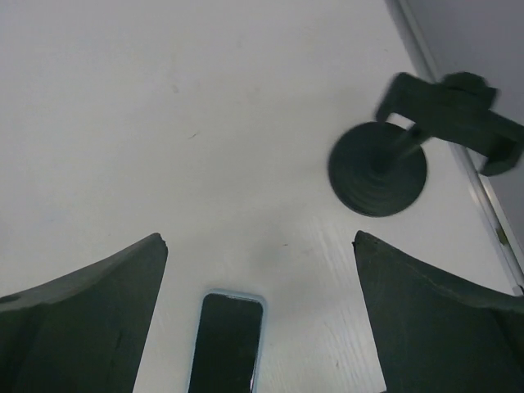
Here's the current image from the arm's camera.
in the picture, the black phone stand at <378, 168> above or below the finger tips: above
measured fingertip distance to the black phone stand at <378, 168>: 0.249 meters
